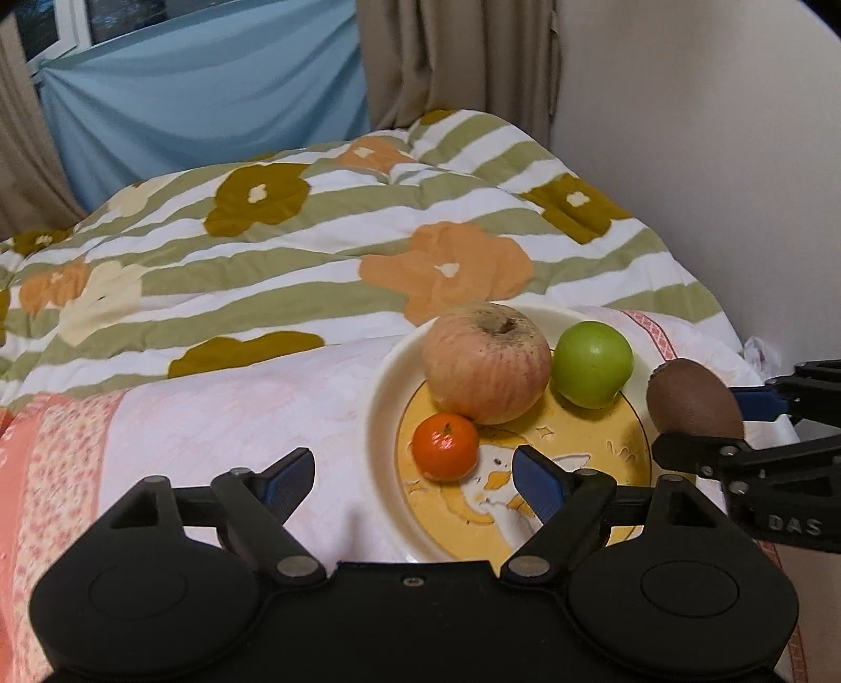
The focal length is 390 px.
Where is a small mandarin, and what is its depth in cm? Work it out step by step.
Pixel: (445, 447)
Opposite edges: (445, 412), (445, 483)
Size in pixels = 483 - 412 = 71 px
Real size ≈ 3.9 cm
Depth = focal length · real size / size in pixels = 390 · 3.9 / 71 = 21.4 cm
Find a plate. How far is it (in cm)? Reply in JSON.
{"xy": [384, 389], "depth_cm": 22.7}
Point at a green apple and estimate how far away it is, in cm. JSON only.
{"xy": [593, 364], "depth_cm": 21.4}
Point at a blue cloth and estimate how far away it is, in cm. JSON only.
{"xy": [211, 90], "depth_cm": 92.5}
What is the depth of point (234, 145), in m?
1.10
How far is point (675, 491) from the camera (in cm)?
8.3
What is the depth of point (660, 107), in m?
0.67
